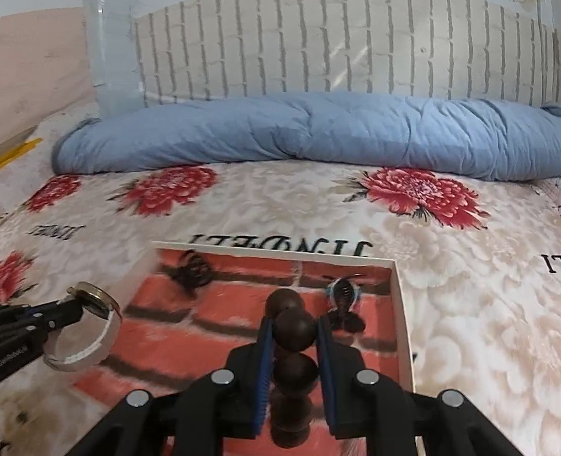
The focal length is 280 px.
Find the distance between the surface at [513, 141] and the camera. No need to be exact. Tell me briefly.
About 503 mm.
I'd like to know which is nearer the camera: the surface at [216, 117] or the surface at [406, 204]. Tell me briefly.
I'd say the surface at [406, 204].
Depth estimate for the surface at [202, 239], please. No need to be exact. Tell me briefly.
It's 434 mm away.
What's the z-distance of the surface at [506, 145] from the camera? No need to be exact. Tell me briefly.
About 513 mm from the camera.
I'm checking: the surface at [146, 318] further than 140 mm from the camera? True or false?
true
camera to the surface at [500, 247] distance pls
No need to be exact. Tell me briefly.
Somewhere near 349 mm.
Calculate the distance from the surface at [202, 239] to the surface at [406, 204]. No need to be exact. Tell me briefly.
My estimate is 363 mm.
